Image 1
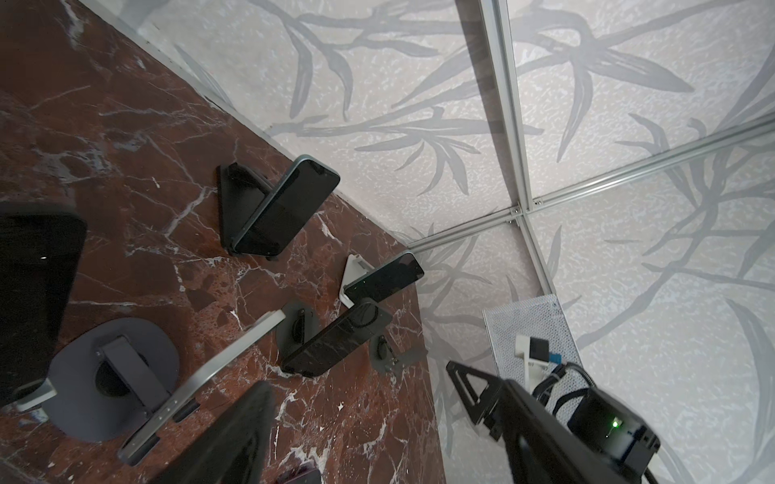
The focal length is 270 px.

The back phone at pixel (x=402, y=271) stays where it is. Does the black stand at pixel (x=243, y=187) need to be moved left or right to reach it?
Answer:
right
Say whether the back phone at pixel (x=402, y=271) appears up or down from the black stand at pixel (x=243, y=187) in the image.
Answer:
down
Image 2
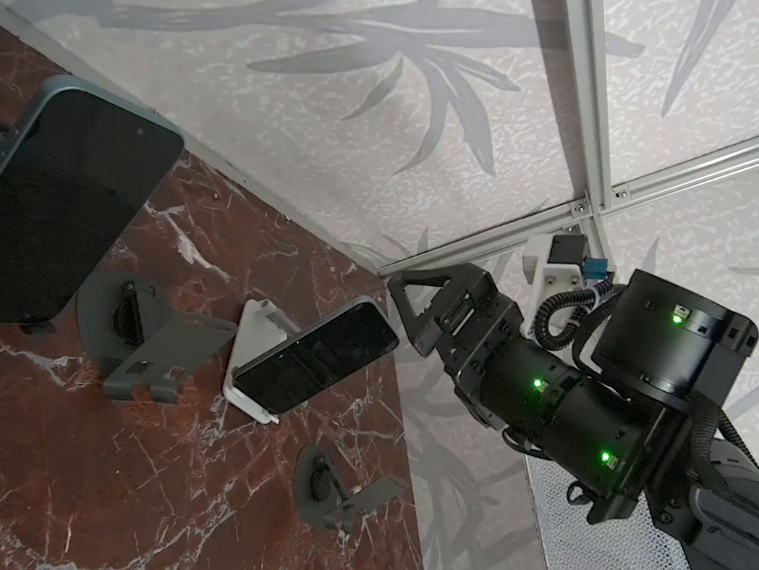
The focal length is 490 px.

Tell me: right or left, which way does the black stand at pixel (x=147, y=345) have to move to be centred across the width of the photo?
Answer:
right
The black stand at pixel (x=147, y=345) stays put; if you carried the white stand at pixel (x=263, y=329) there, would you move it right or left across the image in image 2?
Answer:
left
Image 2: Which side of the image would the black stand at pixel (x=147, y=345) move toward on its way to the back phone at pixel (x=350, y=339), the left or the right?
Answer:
right
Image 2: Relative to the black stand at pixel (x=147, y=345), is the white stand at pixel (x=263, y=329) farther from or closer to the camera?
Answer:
farther
